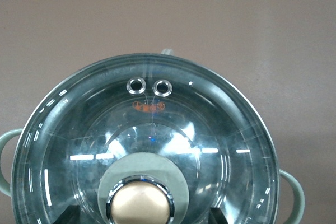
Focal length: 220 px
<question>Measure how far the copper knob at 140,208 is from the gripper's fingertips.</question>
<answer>The separation between the fingertips and the copper knob at 140,208 measures 0.033 meters.</answer>
